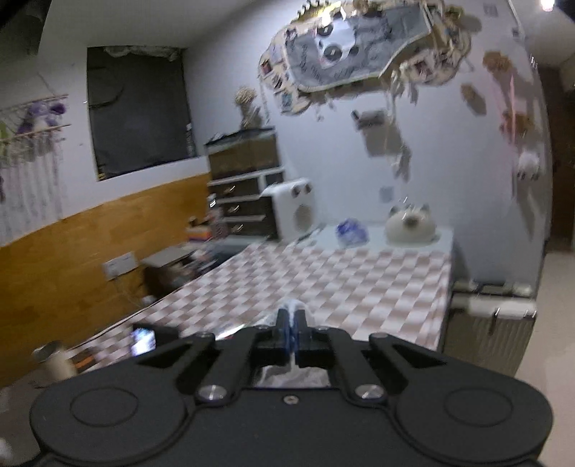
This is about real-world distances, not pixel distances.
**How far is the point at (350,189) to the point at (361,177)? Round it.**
My estimate is 7 cm.

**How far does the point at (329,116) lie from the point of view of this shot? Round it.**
About 101 cm.

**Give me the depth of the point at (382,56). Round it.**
Depth: 77 cm.

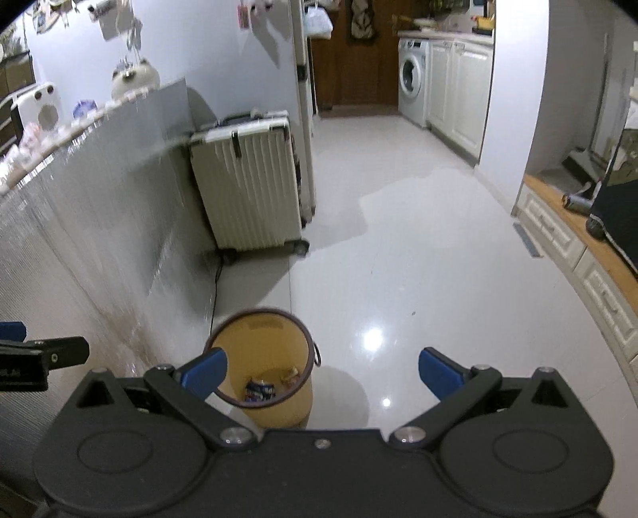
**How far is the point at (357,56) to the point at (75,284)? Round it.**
My estimate is 311 cm.

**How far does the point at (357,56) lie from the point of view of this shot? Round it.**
About 238 cm.

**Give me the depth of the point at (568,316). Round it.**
Depth: 87 cm.

